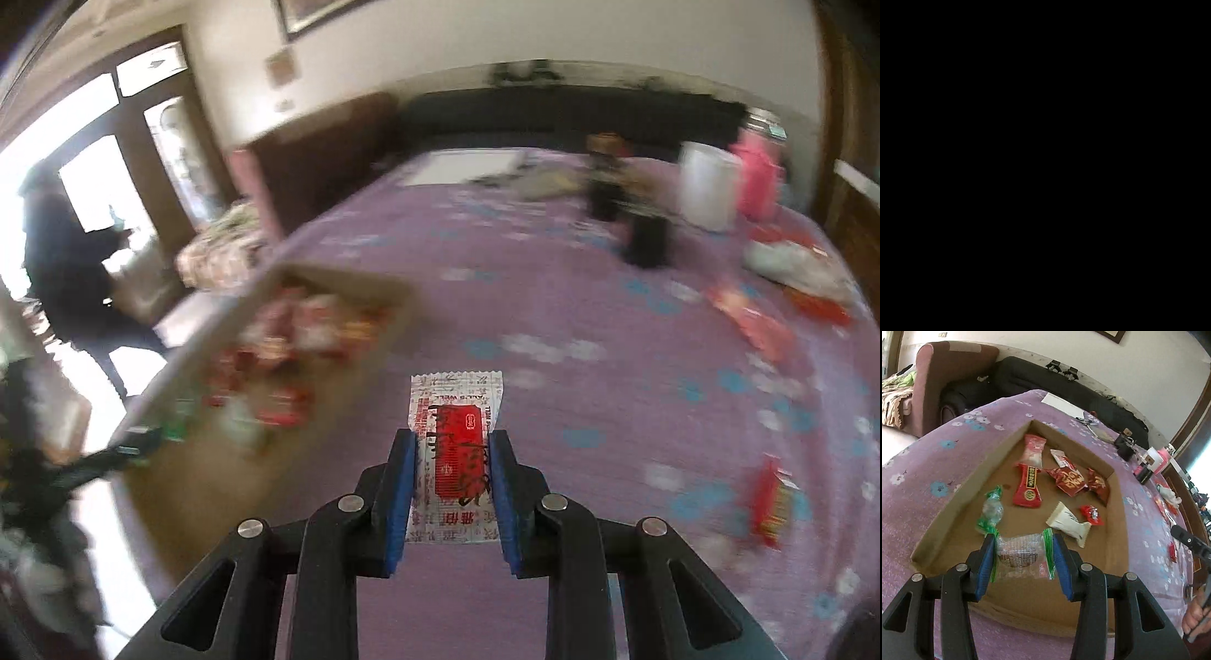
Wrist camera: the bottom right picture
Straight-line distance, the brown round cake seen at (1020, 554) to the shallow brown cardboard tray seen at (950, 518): 73 mm.
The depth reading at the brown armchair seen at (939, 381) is 748 mm.
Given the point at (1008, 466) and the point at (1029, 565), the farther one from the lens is the point at (1008, 466).
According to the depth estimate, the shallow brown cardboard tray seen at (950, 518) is 120 mm from the camera.
